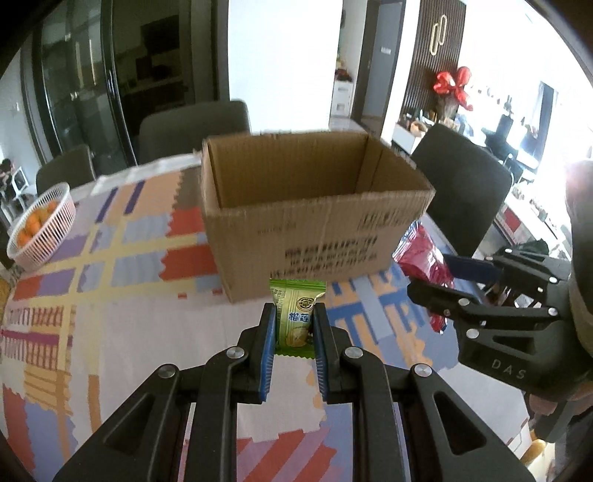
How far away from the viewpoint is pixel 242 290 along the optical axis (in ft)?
0.818

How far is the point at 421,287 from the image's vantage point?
134mm

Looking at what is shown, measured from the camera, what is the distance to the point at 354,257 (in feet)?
0.835

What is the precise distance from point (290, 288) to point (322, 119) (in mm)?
1404

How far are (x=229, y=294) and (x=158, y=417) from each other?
21.0 centimetres

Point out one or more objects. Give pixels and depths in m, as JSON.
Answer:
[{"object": "patterned multicoloured cloth", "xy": [111, 297], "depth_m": 0.256}, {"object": "open cardboard box", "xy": [315, 219], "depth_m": 0.186}, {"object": "small green snack packet", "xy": [297, 315], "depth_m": 0.111}]

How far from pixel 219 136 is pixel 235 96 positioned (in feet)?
2.123

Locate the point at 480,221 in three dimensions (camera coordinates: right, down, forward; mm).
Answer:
(570, -95, 520)

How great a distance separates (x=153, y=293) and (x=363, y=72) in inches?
141.99

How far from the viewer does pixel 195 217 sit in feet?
1.215

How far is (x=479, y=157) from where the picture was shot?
49.2cm

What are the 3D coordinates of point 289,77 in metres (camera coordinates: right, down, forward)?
(-0.023, -0.959, 0.985)

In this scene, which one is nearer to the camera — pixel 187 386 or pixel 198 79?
pixel 187 386

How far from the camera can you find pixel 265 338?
8.5cm

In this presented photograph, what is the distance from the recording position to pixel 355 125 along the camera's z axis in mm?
2858

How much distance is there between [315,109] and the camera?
46.20 inches

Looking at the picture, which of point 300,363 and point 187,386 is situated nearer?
point 187,386

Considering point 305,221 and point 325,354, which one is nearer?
point 325,354
